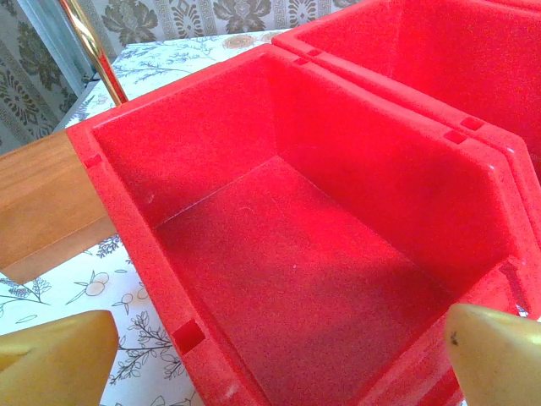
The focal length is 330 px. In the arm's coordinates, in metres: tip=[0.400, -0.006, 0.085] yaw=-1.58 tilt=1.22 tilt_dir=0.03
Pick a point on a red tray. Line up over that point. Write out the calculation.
Red tray: pixel (305, 223)
Spot straight below the gripper: (295, 389)
Error right in the image ≈ 0.010 m
Error up in the image ≈ 0.089 m
Image right, in the arm's axes = (cos(yaw), sin(yaw)) = (cos(-1.58), sin(-1.58)) = (-0.009, -1.000)
Image up, in the arm's axes = (-sin(yaw), cos(yaw)) = (1.000, -0.009)
Move = error right × image right + error up × image up = 0.010 × (-0.009, -1.000) + 0.089 × (1.000, -0.009) = (0.089, -0.011) m
Target = tip + move = (0.400, -0.006) + (0.089, -0.011) = (0.489, -0.017) m
Length of the move = √(0.089² + (-0.011)²) = 0.090 m
Lined up before moving (within 0.02 m)? 0.090 ≥ 0.02, so no
